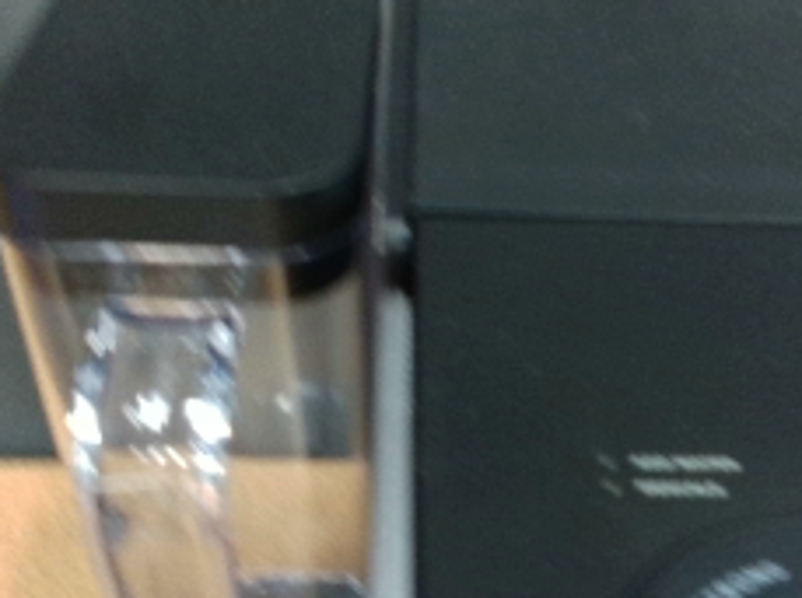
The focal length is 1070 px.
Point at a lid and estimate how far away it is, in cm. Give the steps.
Pixel: (183, 103)
Opposite edges: (0, 83), (371, 97)
Size in pixels = √((371 − 0)² + (97 − 83)²) = 371 px
Actual size ≈ 7.7 cm
Depth = focal length × actual size ÷ size in pixels = 1070 × 7.7 ÷ 371 = 22.2 cm
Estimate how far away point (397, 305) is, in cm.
18.1
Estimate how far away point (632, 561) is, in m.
0.14
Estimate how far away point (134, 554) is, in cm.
20.8
